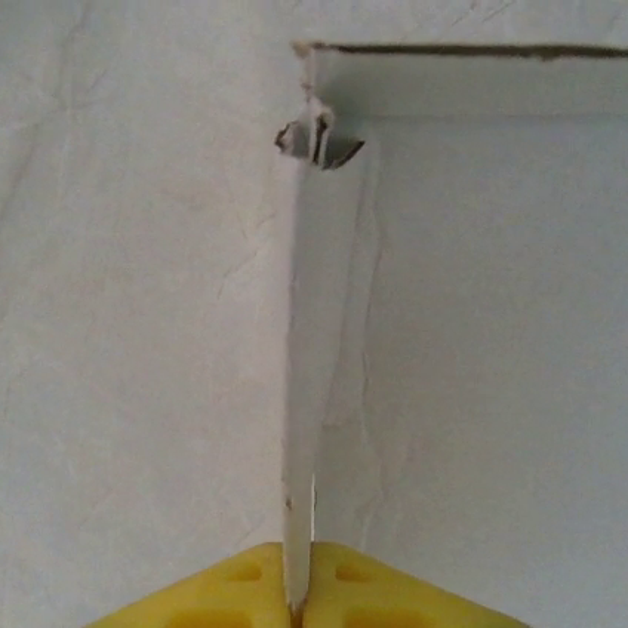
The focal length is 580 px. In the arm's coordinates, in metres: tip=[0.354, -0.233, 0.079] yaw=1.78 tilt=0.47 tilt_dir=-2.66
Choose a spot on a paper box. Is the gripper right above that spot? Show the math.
Paper box: at (530, 421)
Where the gripper would land: (328, 492)
Offset right in the picture ≈ 0.051 m
Offset up in the picture ≈ 0.019 m
Picture right, in the arm's axes = (cos(yaw), sin(yaw)) = (cos(1.78), sin(1.78)) = (-0.208, 0.978)
Picture up, in the arm's axes = (-sin(yaw), cos(yaw)) = (-0.978, -0.208)
Move = offset right * picture right + offset up * picture up = 0.051 * (-0.208, 0.978) + 0.019 * (-0.978, -0.208) = (-0.029, 0.046) m
Target = tip + move = (0.354, -0.233) + (-0.029, 0.046) = (0.325, -0.187) m
Length of the move = sqrt((-0.029)^2 + 0.046^2) = 0.054 m
Lined up (within 0.02 m)? 0.054 >= 0.02, so no
